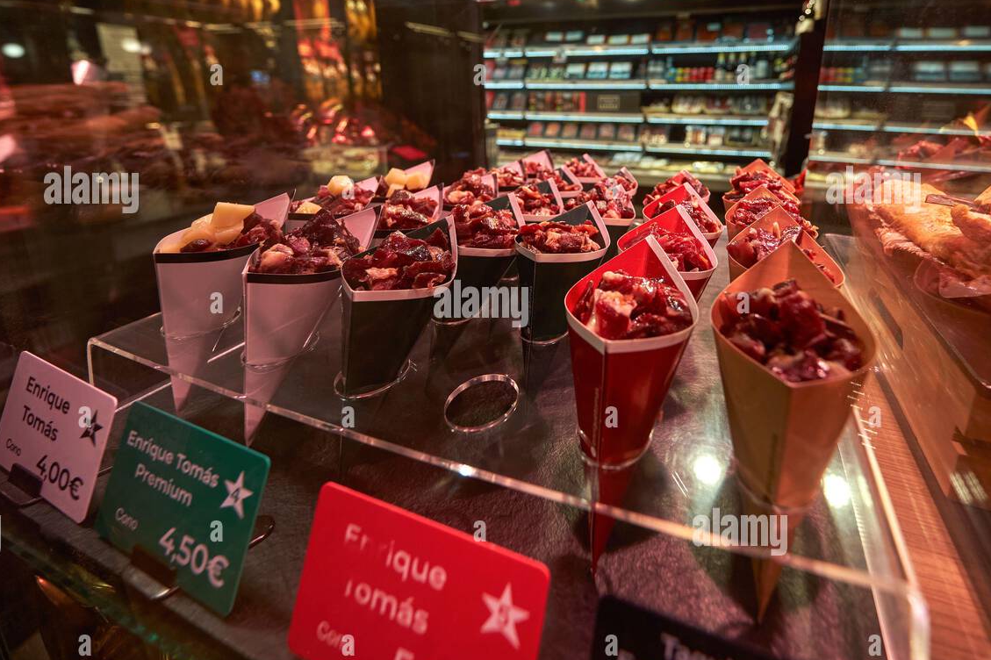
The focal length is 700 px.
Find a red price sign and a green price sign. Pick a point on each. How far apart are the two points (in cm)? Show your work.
Red price sign: pixel (412, 601), depth ~ 27.3 cm
Green price sign: pixel (184, 501), depth ~ 32.7 cm
Difference in the image plane ~ 11.4 cm
Depth difference = 32.7 - 27.3 = 5.4 cm
Straight-line distance = sqrt(difference in the image plane**2 + depth difference**2) = sqrt(11.4**2 + 5.4**2) = 12.6 cm
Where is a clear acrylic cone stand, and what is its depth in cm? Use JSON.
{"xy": [642, 506], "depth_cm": 31.2}
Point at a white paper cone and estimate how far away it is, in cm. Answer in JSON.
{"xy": [285, 322], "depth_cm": 41.5}
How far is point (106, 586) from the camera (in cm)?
35.0
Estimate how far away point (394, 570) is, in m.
0.280
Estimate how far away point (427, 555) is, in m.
0.274
